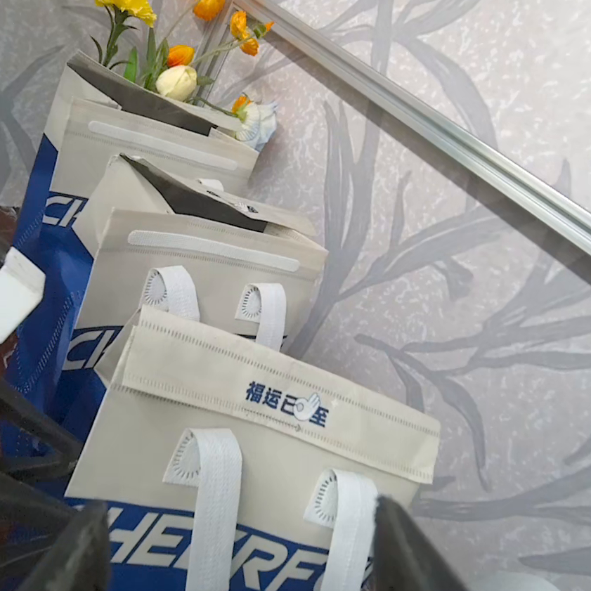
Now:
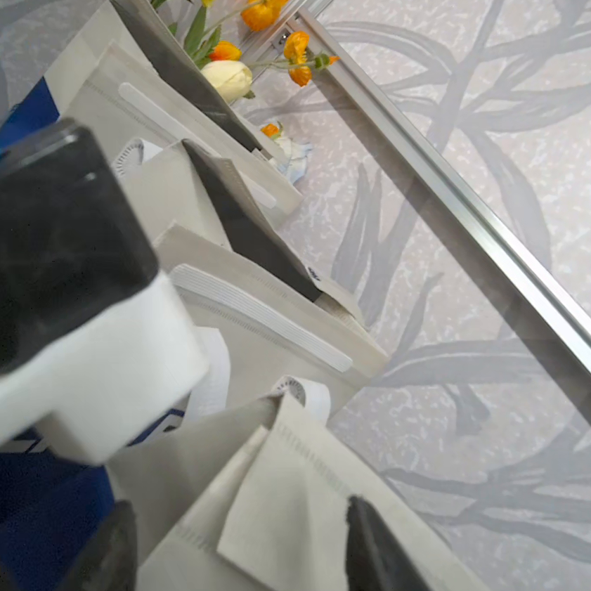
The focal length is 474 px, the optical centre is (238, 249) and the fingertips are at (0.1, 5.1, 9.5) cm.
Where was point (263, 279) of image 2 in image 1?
[201, 224]
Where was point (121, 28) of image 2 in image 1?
[80, 81]
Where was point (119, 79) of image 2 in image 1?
[86, 120]
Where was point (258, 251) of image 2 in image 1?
[198, 208]
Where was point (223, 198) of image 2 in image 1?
[156, 180]
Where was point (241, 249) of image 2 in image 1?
[179, 209]
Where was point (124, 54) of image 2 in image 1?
[84, 103]
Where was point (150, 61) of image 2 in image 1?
[109, 96]
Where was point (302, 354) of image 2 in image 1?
[254, 266]
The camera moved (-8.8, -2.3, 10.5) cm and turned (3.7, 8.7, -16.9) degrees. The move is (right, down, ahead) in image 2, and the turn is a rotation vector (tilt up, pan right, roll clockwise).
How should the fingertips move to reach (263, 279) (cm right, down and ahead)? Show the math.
Match in image 1: (201, 224)
Lens distortion: small
With the camera's turn undone = (201, 224) rotated by (-3.7, -8.7, 16.9) degrees = (133, 233)
Disparity in x = 133 - 263 = -130 px
Pixels from centre = 133 - 238 = -105 px
Depth = (focal length * move right - pixels from centre * move ahead) / disparity = (474 * (-8.8) - (-105) * 10.5) / (-130) = (-4171.2 - (-1102.5)) / (-130) = -3068.7 / (-130) = 23.6 cm
Right of the camera = (x - centre x) * depth / focal length = (263 - 238) * 23.6 / 474 = 1.2 cm
Down from the camera = (y - centre y) * depth / focal length = (279 - 249) * 23.6 / 474 = 1.5 cm
Offset = (right, down, depth) - fingertips = (1.2, 1.5, 23.6) - (0.1, 5.1, 9.5) = (1.1, -3.6, 14.1) cm
Between the fingers? no
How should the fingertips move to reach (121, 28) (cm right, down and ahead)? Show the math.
Match in image 1: (80, 81)
Lens distortion: small, but non-square pixels can throw off triangulation
Depth: about 28.0 cm
Right of the camera: about -6.9 cm
Down from the camera: about -12.2 cm
Offset = (right, down, depth) - fingertips = (-6.9, -12.2, 28.0) - (0.1, 5.1, 9.5) = (-7.0, -17.3, 18.5) cm
Between the fingers? no
